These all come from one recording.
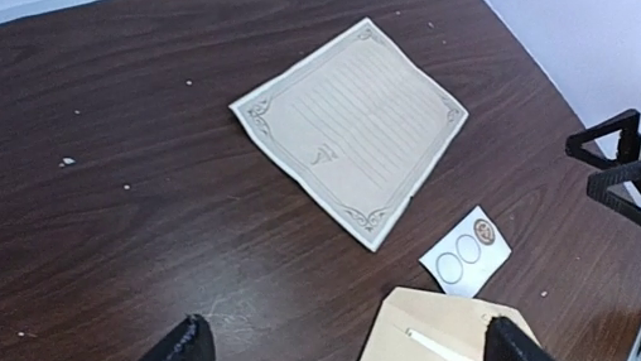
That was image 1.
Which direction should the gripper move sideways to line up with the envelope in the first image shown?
right

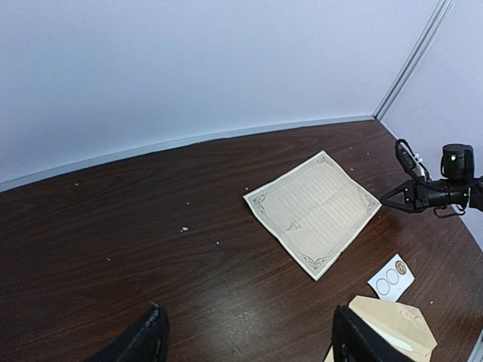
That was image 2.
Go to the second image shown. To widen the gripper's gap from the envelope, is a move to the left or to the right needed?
left

